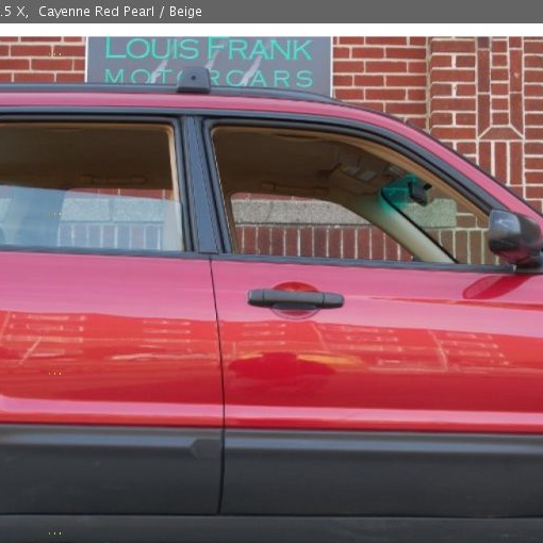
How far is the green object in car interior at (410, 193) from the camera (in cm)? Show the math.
Edge pixels: (380, 193), (432, 189)
Actual size: about 19.5 cm
Size in the image = sqrt((432 - 380)^2 + (193 - 189)^2) = 52 px
Focal length: about 900 px
Distance = focal length * actual size / size in the image = 900 * 19.5 / 52 = 337.5 cm
